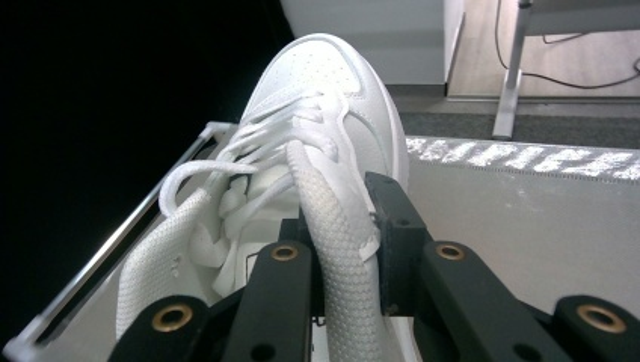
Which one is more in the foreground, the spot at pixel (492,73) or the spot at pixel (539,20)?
the spot at pixel (539,20)
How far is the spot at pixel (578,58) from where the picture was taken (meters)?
1.6 m
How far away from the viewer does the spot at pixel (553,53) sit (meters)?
1.6 m
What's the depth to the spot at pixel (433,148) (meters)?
0.3 m
